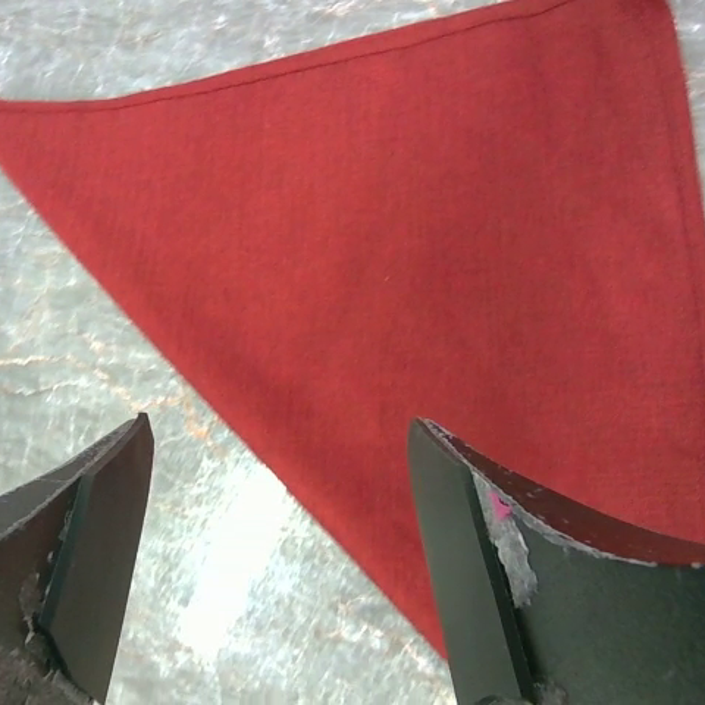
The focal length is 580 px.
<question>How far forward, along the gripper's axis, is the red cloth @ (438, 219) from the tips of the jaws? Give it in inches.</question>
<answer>7.4</answer>
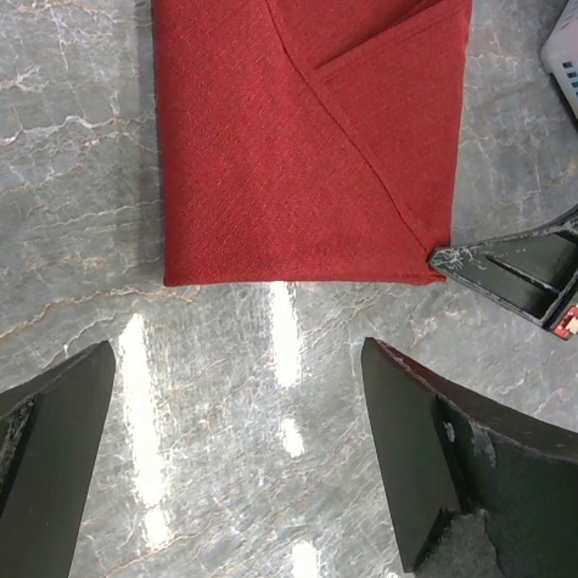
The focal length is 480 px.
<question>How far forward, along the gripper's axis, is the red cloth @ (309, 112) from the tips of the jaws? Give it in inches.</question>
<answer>7.0</answer>
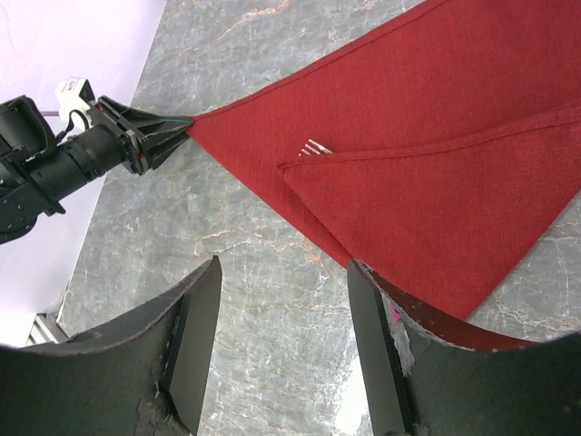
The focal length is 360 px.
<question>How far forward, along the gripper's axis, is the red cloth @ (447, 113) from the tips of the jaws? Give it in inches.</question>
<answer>7.7</answer>
